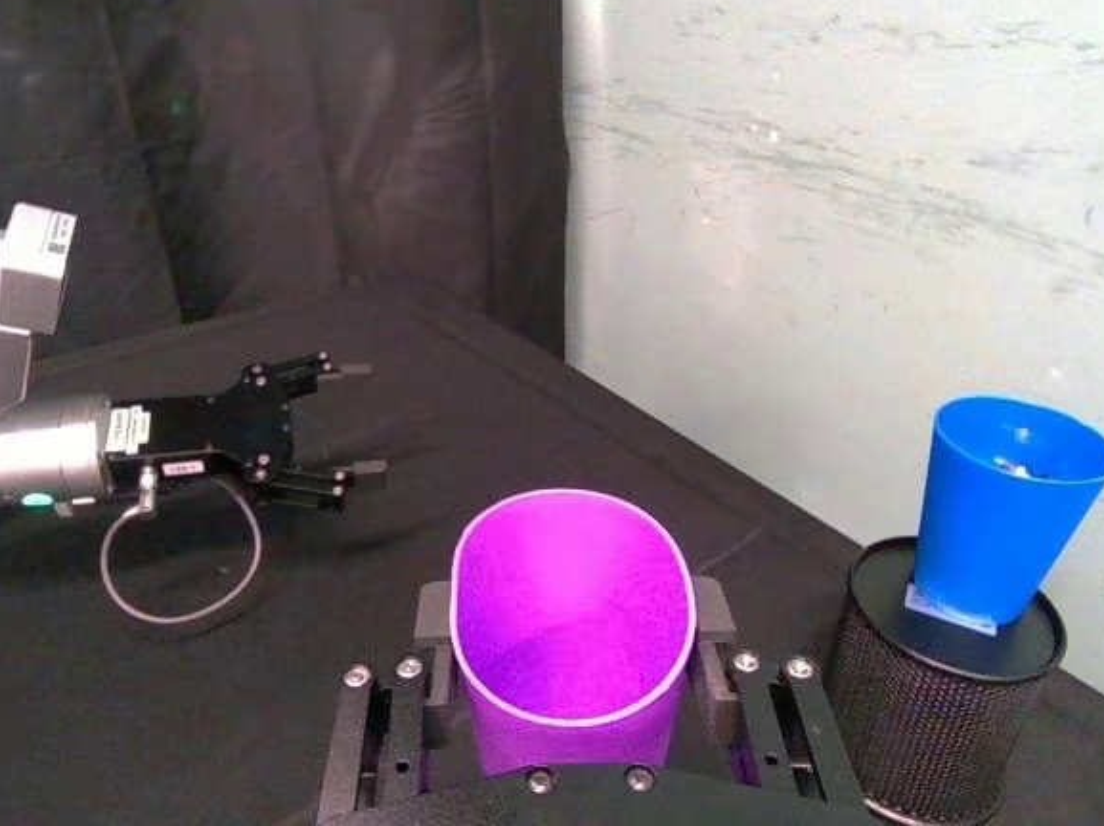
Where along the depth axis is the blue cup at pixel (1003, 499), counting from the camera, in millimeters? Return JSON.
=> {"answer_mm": 280}
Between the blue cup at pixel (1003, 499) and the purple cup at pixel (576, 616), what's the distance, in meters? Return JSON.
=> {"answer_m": 0.199}
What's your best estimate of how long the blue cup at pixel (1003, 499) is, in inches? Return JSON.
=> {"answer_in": 3.8}
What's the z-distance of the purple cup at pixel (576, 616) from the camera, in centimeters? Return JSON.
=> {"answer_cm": 17.4}
